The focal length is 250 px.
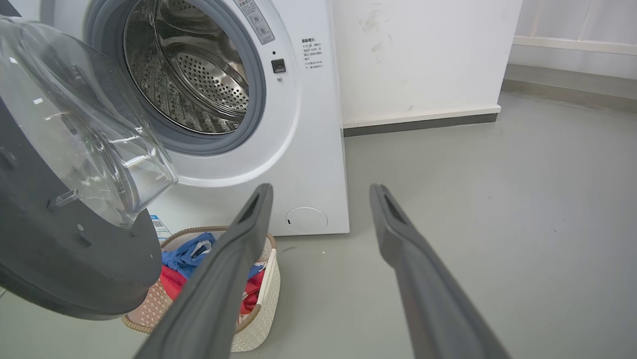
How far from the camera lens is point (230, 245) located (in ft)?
0.260

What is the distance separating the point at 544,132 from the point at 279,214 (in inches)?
43.20

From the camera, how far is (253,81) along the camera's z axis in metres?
0.450

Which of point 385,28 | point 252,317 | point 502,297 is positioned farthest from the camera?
point 385,28

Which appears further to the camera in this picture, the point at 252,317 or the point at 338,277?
the point at 338,277

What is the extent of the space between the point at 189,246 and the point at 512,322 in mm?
696

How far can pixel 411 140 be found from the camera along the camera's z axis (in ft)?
3.462

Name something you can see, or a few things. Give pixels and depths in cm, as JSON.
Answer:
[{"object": "white laundry basket", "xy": [264, 298], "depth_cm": 44.9}]

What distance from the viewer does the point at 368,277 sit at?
60.6 cm

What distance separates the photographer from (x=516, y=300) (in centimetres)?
51.1

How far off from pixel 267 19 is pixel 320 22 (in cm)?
8.6

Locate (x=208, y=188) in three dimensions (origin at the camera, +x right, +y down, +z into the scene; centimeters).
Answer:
(-26.4, 2.7, 60.3)

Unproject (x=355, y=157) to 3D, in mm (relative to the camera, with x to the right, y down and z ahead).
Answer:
(162, -82, 1017)

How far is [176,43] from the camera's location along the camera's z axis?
75.9 centimetres

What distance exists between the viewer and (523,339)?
17.95 inches

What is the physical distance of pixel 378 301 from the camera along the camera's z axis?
558mm

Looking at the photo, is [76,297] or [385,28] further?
[385,28]

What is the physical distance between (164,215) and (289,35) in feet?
1.929
